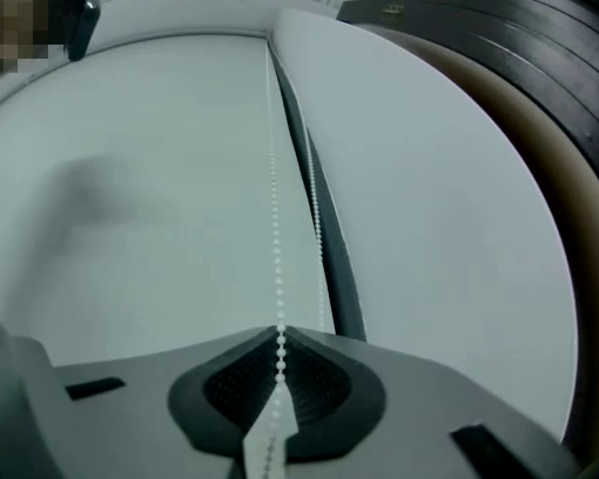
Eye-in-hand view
the spot at (307, 377) camera range	7.8 centimetres
the spot at (307, 361) distance from viewpoint	7.9 centimetres
the spot at (270, 335)/the spot at (325, 355) farther from lens	The spot at (270, 335)
